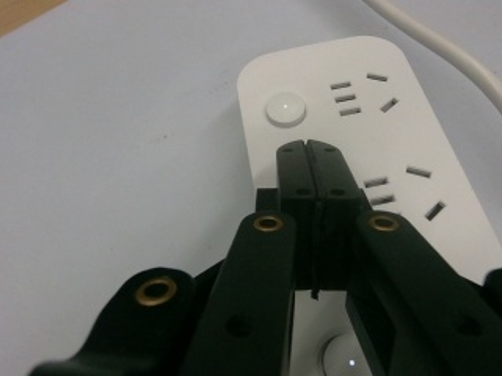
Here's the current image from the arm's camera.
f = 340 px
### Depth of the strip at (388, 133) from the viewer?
about 12 cm

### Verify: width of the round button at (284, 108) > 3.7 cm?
no

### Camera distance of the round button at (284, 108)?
about 13 cm

